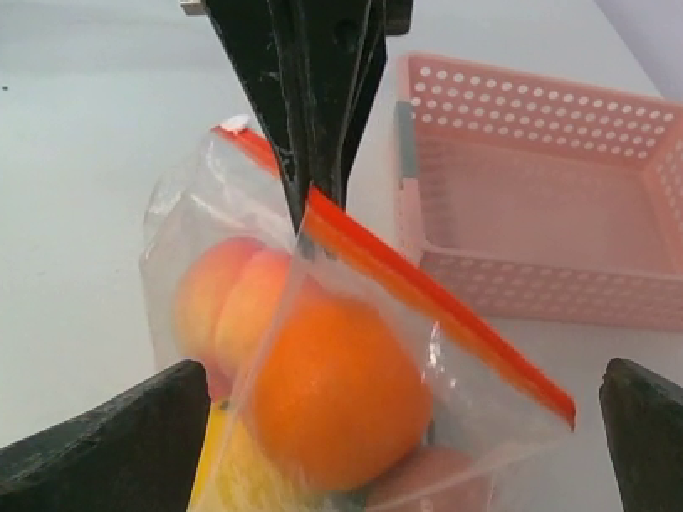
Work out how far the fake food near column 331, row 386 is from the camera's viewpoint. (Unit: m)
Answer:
approximately 0.194 m
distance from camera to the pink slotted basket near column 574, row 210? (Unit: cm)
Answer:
approximately 59.1 cm
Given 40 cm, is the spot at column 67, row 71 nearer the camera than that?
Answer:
no
